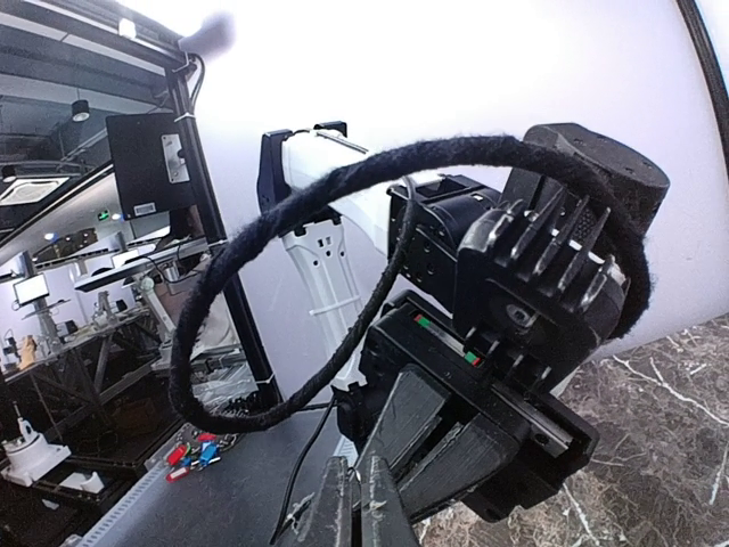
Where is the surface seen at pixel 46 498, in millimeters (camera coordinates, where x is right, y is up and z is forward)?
(-623, -454, 528)

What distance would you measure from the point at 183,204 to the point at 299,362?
0.431 meters

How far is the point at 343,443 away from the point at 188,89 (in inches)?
27.77

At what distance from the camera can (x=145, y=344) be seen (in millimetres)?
3542

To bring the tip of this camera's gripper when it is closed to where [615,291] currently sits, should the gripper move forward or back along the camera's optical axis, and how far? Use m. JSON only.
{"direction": "back", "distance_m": 0.034}

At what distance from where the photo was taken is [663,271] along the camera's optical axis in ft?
1.872

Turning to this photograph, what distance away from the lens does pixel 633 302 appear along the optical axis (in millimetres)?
70

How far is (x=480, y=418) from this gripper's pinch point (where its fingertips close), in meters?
0.048

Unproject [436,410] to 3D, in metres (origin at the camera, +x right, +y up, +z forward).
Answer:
(0.027, -0.045, 0.121)

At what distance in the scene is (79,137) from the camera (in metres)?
3.469

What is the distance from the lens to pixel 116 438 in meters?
2.419

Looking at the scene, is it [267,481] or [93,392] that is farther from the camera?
[93,392]

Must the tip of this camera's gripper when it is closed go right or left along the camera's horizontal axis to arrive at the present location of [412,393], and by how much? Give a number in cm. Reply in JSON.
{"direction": "right", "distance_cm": 2.0}

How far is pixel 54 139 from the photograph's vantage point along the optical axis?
328.9 cm

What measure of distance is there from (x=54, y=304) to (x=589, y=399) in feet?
12.101

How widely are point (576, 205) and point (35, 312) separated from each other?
3.625 m

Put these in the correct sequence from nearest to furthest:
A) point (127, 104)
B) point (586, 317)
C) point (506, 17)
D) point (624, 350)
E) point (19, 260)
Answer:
1. point (586, 317)
2. point (506, 17)
3. point (624, 350)
4. point (19, 260)
5. point (127, 104)

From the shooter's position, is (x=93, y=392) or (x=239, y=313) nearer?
(x=239, y=313)

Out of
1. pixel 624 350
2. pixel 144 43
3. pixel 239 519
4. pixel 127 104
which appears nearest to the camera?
pixel 239 519

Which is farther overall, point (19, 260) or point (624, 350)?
point (19, 260)

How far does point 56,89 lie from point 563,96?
150.27 inches

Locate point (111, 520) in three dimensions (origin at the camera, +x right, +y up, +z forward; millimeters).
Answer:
(-393, -398, 461)

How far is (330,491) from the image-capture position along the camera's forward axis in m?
0.073

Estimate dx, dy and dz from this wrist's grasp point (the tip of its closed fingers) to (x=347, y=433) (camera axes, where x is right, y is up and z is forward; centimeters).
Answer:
(-0.7, -13.9, 34.8)

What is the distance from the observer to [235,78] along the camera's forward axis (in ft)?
2.100

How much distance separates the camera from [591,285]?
60mm

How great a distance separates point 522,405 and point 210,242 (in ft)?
2.176
